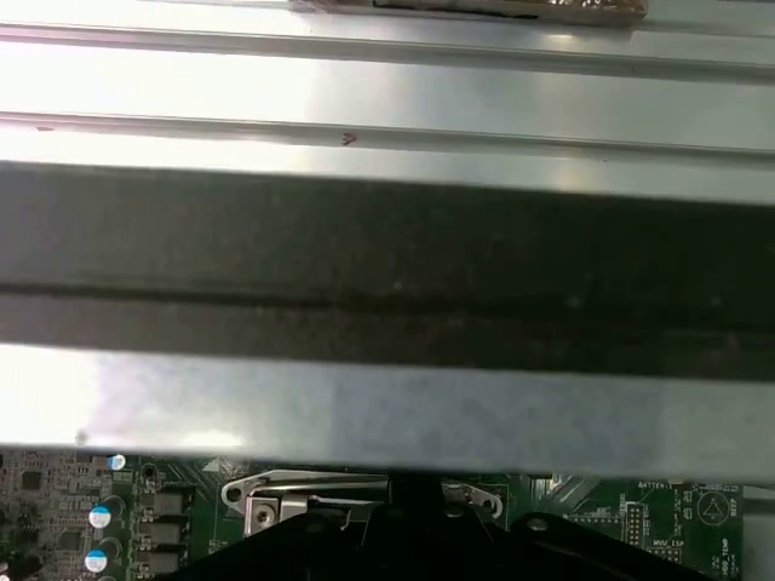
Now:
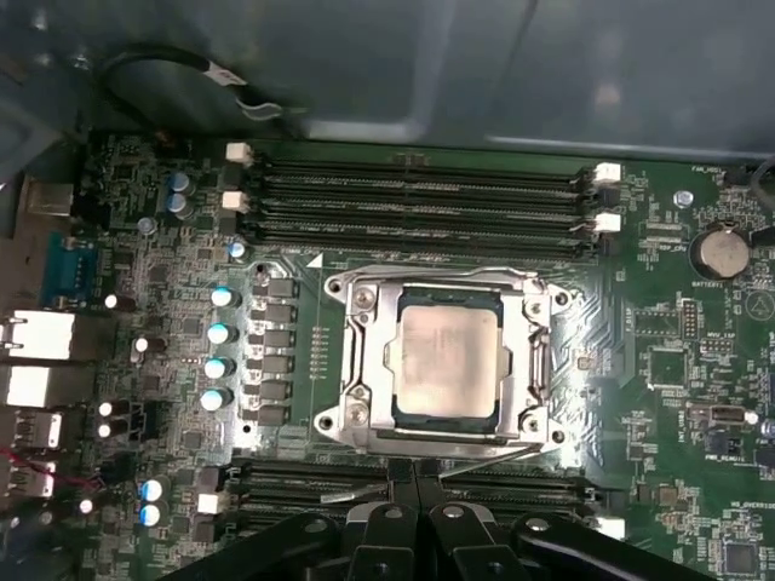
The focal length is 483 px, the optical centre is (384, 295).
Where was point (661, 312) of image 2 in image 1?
[602, 519]
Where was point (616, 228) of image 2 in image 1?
hidden
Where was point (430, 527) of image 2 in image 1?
on the gripper
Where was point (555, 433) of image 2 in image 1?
out of view
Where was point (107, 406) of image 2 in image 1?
out of view
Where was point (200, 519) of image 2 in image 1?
out of view
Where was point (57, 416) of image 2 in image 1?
out of view
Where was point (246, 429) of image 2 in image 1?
out of view
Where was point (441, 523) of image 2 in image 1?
on the gripper
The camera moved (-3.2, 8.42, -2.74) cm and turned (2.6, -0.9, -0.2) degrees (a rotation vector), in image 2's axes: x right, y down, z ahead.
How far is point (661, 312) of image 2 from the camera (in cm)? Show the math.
In image 1: (602, 519)
Lens distortion: small
Without the rotation = (602, 519) rotated by (-2.6, 0.9, 0.2) degrees = (615, 549)
Disparity in y = 549 - 312 = 237 px
Pixels from centre = 549 - 295 = 254 px
Depth = (focal length * move down - pixels from centre * move ahead) / disparity = (483 * 8.42 - 254 * (-2.74)) / 237 = (4066.86 - (-695.96)) / 237 = 4762.82 / 237 = 20.1 cm
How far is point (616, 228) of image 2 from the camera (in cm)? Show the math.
In image 1: hidden, so can't triangulate
Depth by eye: about 18.5 cm
